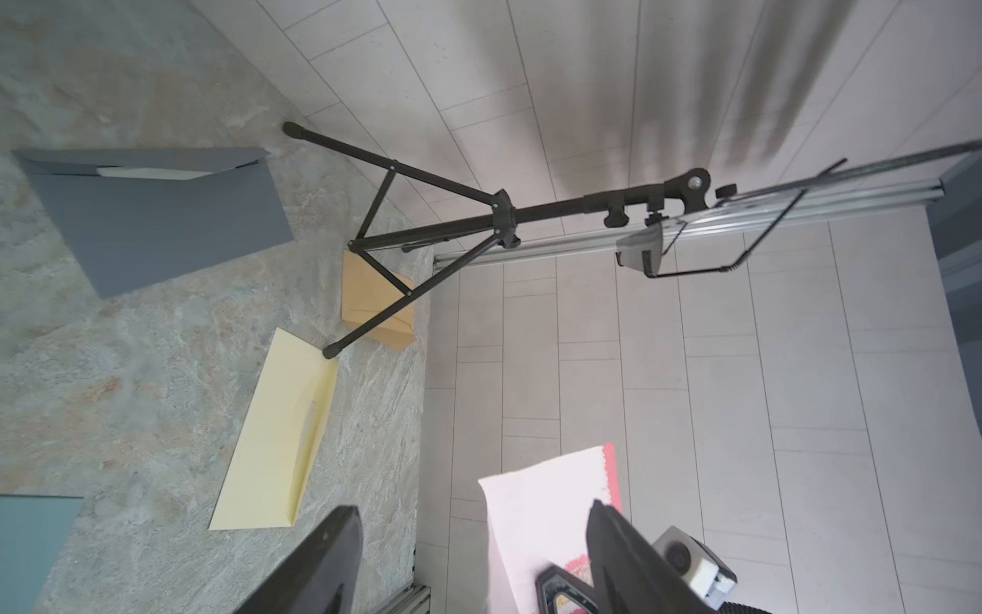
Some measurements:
> Can you tell me whether the gripper should move up or down in the image to get away from the dark grey envelope located at (159,223)?
down
> Toward which side of the photo does the dark grey envelope located at (159,223) have to be moved to sit in line with the gripper?
right
> Consider the paper located at (548,504). Is the dark grey envelope located at (159,223) to its right or its left in the image?
left
> can you tell me if the dark grey envelope located at (159,223) is down or up from the paper located at (548,504) in the picture?
up
> Is a 51 centimeters forward movement of the gripper going to undershoot the dark grey envelope located at (159,223) with the fingertips?
no
> Will moving the gripper forward by 5 centimeters undershoot the paper located at (548,504) at the fingertips?
yes
